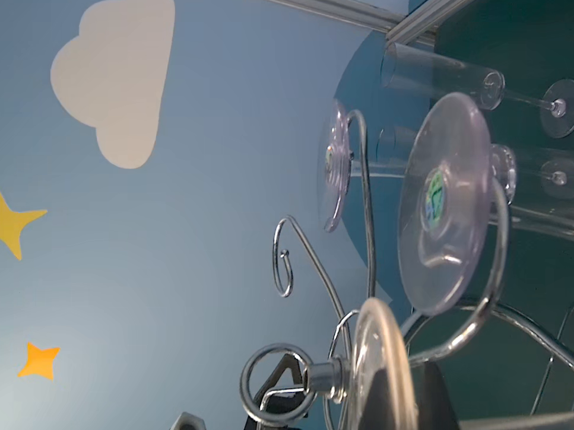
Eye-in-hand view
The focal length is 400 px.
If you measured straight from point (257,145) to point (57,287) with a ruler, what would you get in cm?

38 centimeters

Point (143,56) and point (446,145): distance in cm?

75 centimeters

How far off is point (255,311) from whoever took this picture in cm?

84 centimeters

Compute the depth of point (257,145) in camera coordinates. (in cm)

81 centimeters

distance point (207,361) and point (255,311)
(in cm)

11 centimeters

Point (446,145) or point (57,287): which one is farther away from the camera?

Point (57,287)

